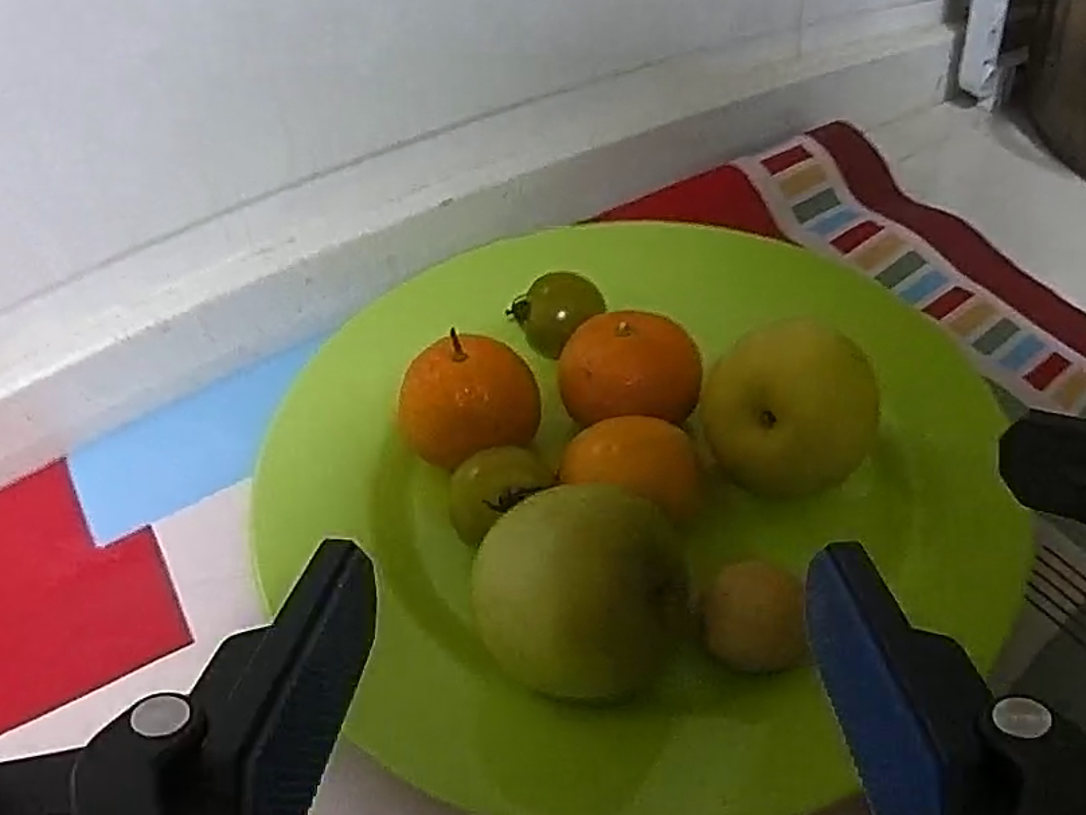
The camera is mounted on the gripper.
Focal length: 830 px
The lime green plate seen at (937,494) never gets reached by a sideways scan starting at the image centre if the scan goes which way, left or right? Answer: left
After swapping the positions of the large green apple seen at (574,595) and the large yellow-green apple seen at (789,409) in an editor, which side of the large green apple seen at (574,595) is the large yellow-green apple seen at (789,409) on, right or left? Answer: left
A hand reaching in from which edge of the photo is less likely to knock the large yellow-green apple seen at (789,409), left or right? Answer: left
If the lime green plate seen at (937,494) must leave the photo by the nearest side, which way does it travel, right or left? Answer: right
